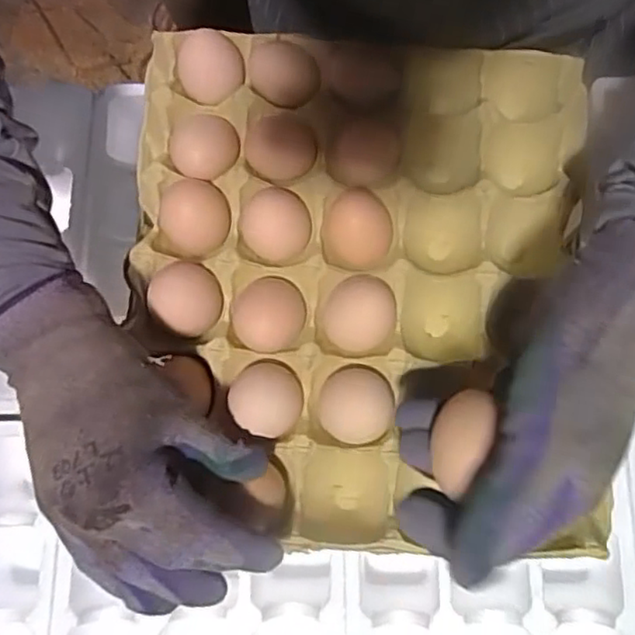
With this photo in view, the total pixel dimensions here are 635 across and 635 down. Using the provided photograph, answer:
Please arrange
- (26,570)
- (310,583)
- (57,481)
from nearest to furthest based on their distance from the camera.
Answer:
(57,481)
(310,583)
(26,570)

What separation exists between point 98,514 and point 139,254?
147 millimetres

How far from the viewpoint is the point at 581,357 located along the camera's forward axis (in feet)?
0.745

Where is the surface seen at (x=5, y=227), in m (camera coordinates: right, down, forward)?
(-0.137, -0.041, 0.281)

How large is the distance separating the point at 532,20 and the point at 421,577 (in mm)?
389

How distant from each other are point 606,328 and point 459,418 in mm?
76

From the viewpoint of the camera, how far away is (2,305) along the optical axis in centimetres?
28.2

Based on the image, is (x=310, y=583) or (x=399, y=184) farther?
(x=310, y=583)

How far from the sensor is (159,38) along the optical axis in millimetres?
378

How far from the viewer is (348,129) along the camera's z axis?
363mm

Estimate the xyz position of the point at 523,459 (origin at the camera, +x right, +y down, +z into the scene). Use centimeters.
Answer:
(7.5, 5.1, 22.8)

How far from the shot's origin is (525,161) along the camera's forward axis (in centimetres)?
38.1

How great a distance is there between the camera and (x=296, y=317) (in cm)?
35.5

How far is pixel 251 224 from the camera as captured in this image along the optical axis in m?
0.370

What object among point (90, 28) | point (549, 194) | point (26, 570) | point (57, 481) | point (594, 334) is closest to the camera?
point (594, 334)

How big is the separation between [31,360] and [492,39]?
1.011 feet

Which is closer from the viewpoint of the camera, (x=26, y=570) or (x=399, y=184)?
(x=399, y=184)

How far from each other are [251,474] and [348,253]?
5.18 inches

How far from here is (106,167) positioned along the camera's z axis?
0.472 meters

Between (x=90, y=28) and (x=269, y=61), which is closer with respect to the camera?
(x=269, y=61)

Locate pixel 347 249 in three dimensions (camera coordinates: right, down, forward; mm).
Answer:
(18, -41, 363)

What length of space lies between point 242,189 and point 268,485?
166 mm

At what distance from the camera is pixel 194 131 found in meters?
0.367
